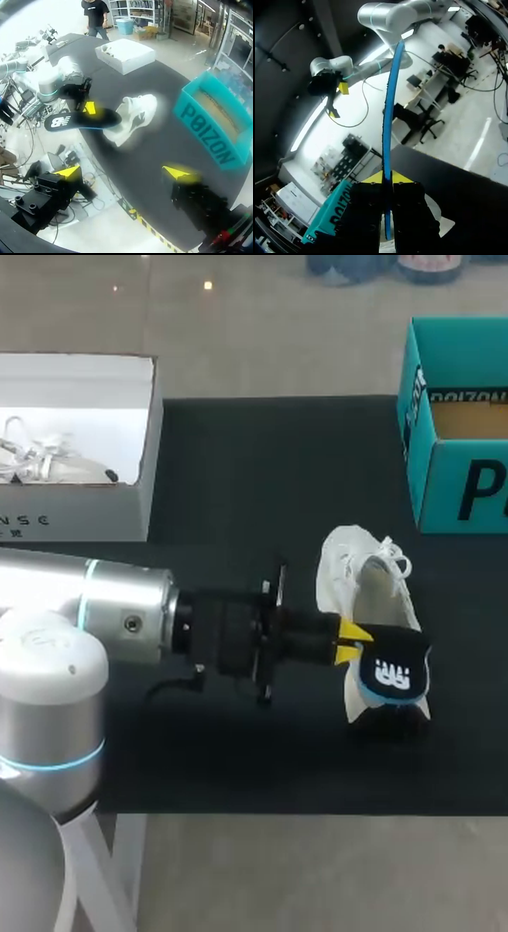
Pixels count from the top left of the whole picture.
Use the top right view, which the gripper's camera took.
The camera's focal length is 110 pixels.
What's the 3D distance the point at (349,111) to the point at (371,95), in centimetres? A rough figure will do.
about 81 cm
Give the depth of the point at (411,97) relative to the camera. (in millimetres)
about 3188 mm
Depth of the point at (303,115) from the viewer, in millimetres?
about 2781 mm
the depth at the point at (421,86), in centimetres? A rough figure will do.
about 291 cm
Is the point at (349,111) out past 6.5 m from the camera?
no
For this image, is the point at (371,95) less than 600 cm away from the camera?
yes
